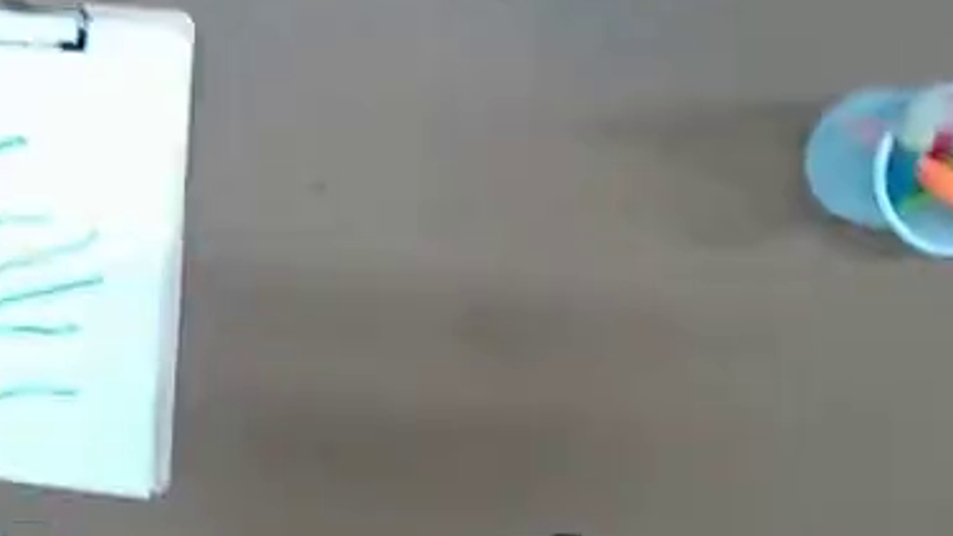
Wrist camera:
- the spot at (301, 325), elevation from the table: 0.0 in
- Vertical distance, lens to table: 23.9 in
